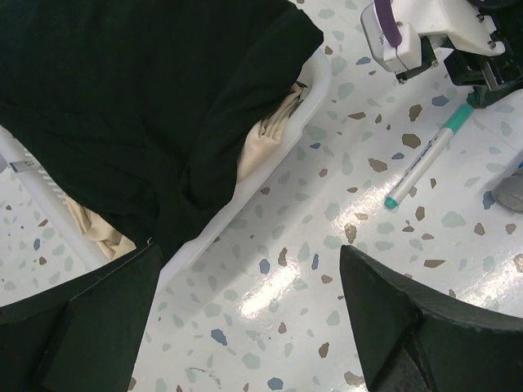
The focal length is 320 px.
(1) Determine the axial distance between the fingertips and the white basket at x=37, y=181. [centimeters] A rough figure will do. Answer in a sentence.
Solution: The forward offset of the white basket at x=37, y=181 from the gripper's fingertips along the gripper's axis is 14 cm.
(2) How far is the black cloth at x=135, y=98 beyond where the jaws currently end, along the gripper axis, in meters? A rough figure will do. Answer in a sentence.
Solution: Looking down the gripper's axis, the fingertips are behind the black cloth at x=135, y=98 by 0.15 m.
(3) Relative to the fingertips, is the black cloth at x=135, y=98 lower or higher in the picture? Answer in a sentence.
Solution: The black cloth at x=135, y=98 is higher in the picture.
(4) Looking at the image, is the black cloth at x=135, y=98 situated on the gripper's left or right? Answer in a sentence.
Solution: In the photo, the black cloth at x=135, y=98 is found to the left of the gripper.
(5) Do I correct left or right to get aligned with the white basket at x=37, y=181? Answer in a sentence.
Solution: To reach the white basket at x=37, y=181, the hand has to go left.
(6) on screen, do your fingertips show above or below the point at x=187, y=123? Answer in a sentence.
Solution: In the photo, the fingertips are below the point at x=187, y=123.
